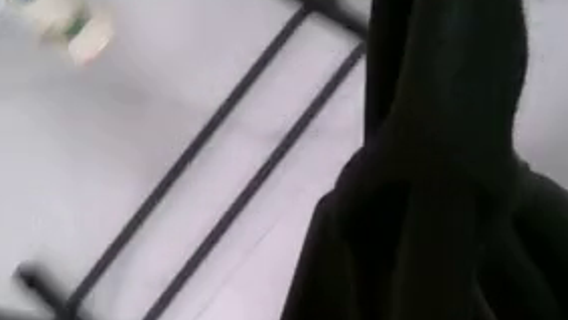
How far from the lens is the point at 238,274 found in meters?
1.11

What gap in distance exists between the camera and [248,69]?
1254mm

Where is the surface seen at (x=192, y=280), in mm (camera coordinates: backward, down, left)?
(-1128, 210, 156)

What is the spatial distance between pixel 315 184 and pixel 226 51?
333mm

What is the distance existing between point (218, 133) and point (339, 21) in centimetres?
29.9

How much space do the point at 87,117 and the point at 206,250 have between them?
385 mm

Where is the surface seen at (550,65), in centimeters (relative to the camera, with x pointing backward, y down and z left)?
(-108.3, -15.6, -44.4)

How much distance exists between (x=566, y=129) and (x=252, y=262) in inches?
22.00

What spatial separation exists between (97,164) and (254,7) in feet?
1.40

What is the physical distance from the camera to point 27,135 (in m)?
1.34

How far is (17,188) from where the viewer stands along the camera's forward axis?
51.11 inches

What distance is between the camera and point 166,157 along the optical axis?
1234 millimetres

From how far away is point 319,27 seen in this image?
124.6 cm

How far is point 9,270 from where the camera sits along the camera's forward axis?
1239 mm

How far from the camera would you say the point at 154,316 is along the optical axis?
1.12 metres

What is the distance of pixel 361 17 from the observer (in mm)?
1191

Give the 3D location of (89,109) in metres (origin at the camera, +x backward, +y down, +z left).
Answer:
(-1.319, -0.096, 0.378)

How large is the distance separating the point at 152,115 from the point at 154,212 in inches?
7.68
